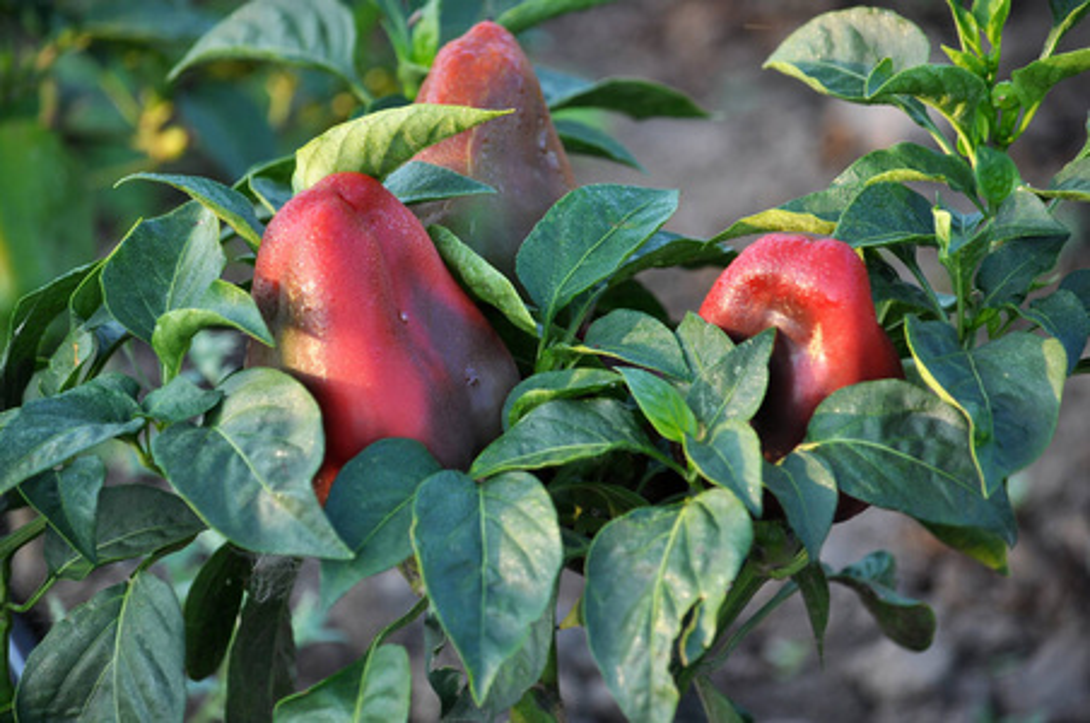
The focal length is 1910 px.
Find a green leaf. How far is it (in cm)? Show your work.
Pixel: (485, 565)
Edges: (483, 483), (485, 697)
Apparent span = √((485 - 483)² + (697 - 483)²) = 214 px
Physical span ≈ 6.3 cm
Depth = focal length × physical span / apparent span = 1910 × 6.3 / 214 = 56.2 cm
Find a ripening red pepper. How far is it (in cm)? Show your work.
Pixel: (377, 326)
Edges: (292, 198), (469, 463)
Apparent span = √((469 - 292)² + (463 - 198)²) = 319 px
Physical span ≈ 10.0 cm
Depth = focal length × physical span / apparent span = 1910 × 10.0 / 319 = 59.9 cm
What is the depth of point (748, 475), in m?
0.566
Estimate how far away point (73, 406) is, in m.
0.608
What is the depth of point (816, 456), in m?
0.593
